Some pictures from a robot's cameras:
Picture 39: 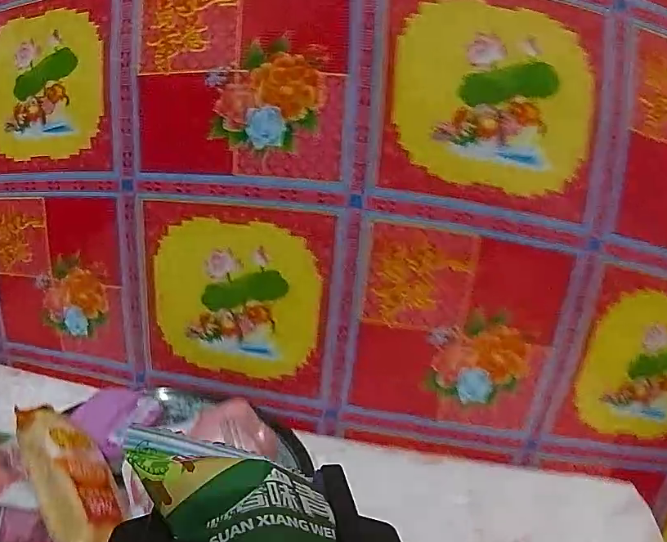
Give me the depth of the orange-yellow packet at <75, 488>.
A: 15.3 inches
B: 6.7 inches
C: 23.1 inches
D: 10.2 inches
B

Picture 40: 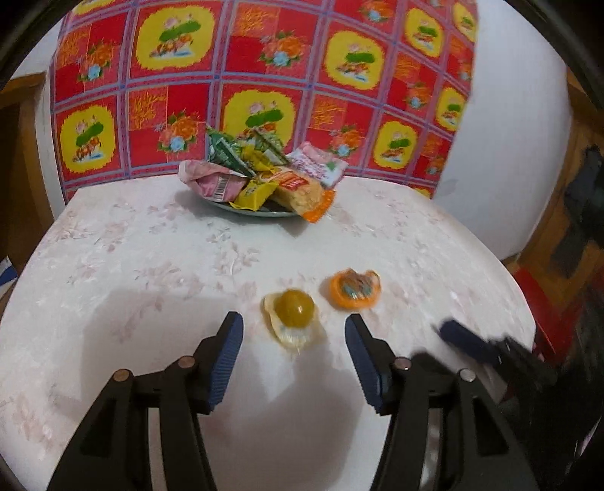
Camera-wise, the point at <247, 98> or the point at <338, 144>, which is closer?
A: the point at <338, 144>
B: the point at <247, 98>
B

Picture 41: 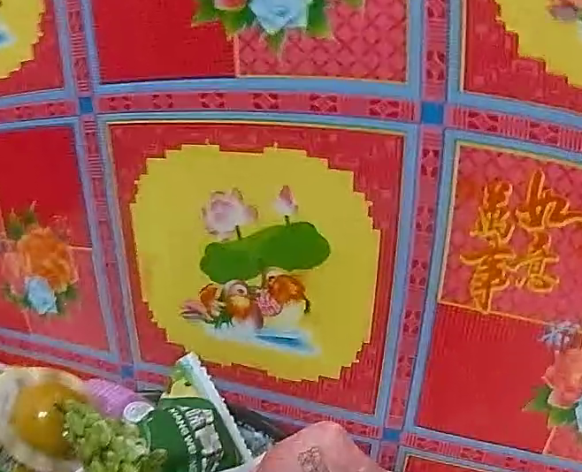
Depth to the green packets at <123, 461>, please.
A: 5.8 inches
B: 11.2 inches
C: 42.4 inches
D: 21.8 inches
A

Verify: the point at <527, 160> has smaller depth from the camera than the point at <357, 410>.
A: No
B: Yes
B

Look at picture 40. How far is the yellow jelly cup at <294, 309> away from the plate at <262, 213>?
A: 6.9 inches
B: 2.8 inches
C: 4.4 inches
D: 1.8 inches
C

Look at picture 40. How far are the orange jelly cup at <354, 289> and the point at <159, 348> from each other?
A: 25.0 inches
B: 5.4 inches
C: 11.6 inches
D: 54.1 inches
B

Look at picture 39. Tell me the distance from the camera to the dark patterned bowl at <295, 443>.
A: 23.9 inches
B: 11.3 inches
B

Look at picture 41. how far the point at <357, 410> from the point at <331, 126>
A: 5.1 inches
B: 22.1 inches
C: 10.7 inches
A

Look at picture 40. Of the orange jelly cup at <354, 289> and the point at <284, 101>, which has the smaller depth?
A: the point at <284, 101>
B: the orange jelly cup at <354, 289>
B

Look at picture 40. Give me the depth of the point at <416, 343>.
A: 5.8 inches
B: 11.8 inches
A

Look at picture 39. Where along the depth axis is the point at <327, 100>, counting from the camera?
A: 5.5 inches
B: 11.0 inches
B

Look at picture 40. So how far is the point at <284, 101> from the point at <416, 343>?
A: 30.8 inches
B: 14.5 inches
B

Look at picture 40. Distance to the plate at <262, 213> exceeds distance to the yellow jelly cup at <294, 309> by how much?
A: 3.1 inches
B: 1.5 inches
A

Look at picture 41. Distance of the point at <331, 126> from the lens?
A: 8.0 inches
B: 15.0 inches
A

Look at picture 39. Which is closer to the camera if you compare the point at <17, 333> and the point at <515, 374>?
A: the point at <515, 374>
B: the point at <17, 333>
A

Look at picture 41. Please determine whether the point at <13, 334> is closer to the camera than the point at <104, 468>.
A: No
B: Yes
A

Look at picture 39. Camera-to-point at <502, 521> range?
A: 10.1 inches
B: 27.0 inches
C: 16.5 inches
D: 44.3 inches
A

